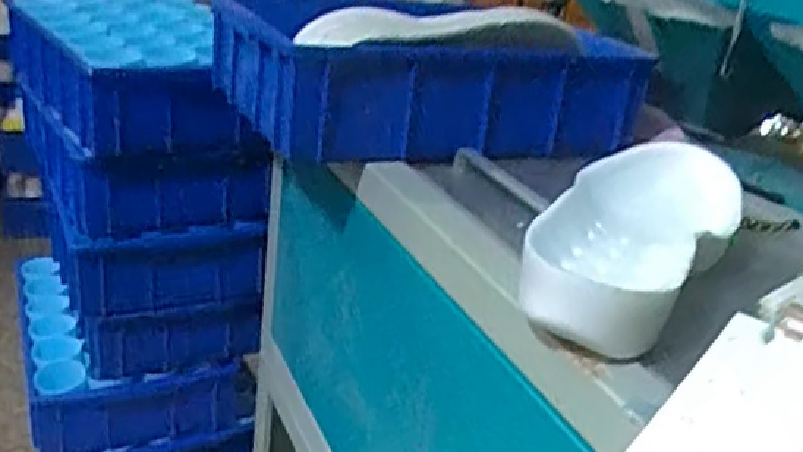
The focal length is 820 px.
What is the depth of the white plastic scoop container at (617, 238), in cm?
57.9
